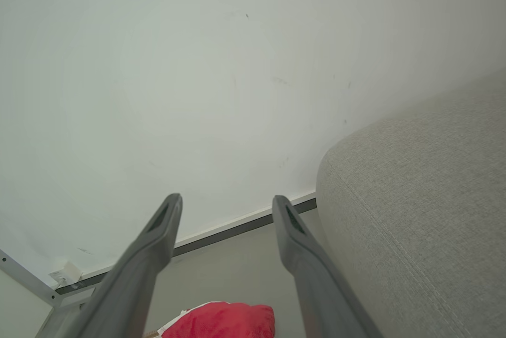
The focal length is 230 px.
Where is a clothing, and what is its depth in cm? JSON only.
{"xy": [220, 321], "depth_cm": 43.2}
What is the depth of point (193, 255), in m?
0.879
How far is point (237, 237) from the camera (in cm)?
84.9
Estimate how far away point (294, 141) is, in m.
0.665
